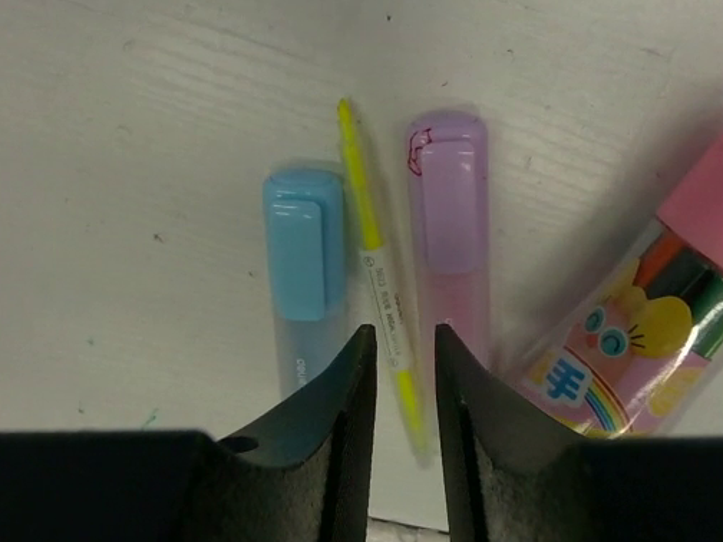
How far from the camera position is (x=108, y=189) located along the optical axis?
0.182 meters

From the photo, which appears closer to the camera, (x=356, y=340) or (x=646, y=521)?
(x=646, y=521)

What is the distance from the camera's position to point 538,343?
0.177 meters

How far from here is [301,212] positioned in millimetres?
162

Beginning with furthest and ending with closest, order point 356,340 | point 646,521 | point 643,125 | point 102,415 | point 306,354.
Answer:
1. point 102,415
2. point 306,354
3. point 643,125
4. point 356,340
5. point 646,521

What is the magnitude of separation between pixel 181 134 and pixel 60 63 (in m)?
0.037

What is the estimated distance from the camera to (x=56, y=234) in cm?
19.1

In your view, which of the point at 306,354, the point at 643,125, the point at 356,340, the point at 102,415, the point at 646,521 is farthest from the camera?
the point at 102,415

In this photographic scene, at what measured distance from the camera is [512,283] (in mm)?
184

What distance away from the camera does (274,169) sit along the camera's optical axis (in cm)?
17.3

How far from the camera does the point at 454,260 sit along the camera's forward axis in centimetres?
16.6

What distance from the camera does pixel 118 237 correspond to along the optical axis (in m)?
0.190

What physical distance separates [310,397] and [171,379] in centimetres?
13.9

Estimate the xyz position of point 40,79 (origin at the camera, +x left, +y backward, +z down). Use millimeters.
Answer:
(91, -166, -55)

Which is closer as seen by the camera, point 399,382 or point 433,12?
point 433,12

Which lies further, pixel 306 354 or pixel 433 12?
pixel 306 354

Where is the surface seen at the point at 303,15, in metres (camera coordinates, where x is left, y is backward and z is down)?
(0.015, -0.150, -0.068)

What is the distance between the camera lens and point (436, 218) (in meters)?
0.160

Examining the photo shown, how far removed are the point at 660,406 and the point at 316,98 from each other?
0.427 ft

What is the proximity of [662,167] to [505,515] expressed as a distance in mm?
144

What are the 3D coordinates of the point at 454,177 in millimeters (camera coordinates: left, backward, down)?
(-26, -153, -26)

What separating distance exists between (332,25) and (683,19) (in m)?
0.094

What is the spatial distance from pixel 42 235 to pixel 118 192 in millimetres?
33
